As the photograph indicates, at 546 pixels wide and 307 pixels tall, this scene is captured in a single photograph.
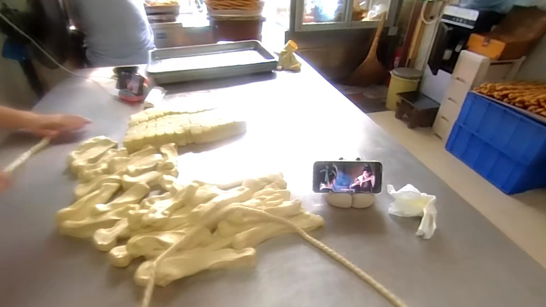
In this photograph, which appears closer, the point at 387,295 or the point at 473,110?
the point at 387,295

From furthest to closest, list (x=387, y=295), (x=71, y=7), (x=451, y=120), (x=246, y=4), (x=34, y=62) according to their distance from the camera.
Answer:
1. (x=451, y=120)
2. (x=246, y=4)
3. (x=71, y=7)
4. (x=34, y=62)
5. (x=387, y=295)

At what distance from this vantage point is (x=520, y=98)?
5.223 feet

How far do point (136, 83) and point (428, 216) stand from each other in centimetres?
104.9

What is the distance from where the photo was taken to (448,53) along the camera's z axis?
2132 mm

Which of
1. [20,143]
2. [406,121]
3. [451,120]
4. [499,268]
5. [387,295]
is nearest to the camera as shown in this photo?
[387,295]

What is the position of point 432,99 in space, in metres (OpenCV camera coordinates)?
(1.251, -0.425, 2.214)

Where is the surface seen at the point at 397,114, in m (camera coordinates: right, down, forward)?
(1.066, -0.331, 2.431)

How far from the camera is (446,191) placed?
0.668 m

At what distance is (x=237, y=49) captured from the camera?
162.6 centimetres

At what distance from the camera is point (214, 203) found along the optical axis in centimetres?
56.4

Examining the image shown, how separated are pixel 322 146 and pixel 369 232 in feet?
1.142

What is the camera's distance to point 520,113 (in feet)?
5.211

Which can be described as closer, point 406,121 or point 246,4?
point 246,4

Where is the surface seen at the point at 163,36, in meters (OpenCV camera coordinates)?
(-0.832, -0.891, 2.159)

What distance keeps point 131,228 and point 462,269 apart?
2.063ft

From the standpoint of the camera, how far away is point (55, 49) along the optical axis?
1.395m

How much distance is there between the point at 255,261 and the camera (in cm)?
51.2

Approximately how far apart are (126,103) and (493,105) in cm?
199.7

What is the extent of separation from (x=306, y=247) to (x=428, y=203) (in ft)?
0.919

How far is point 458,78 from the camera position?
78.46 inches

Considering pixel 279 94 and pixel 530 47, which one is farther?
pixel 530 47

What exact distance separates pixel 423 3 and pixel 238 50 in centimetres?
175.4
